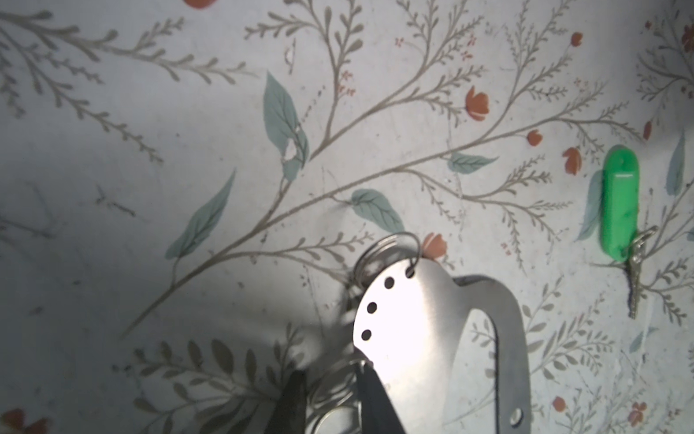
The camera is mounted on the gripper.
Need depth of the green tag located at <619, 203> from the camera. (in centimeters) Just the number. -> 14.3
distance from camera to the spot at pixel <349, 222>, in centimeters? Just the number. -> 10.0
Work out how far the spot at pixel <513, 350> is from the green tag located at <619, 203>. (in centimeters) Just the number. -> 8.1
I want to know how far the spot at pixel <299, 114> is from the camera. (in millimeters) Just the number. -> 91
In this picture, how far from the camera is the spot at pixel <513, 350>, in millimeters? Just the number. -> 131
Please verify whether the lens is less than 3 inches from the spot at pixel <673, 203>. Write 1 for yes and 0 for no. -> 0
